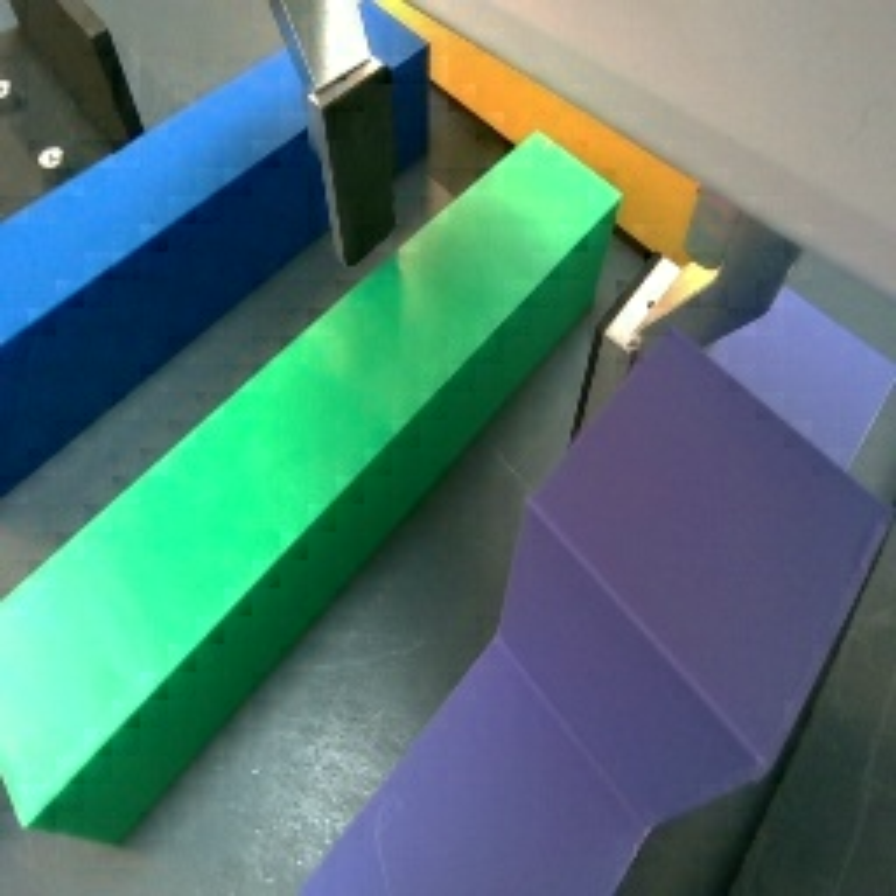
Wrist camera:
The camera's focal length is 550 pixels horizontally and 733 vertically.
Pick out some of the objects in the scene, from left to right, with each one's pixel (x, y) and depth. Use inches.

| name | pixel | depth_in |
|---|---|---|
| blue rectangular block | [120, 267] | 6.5 |
| green rectangular block | [131, 645] | 4.6 |
| purple plastic bridge | [691, 568] | 2.2 |

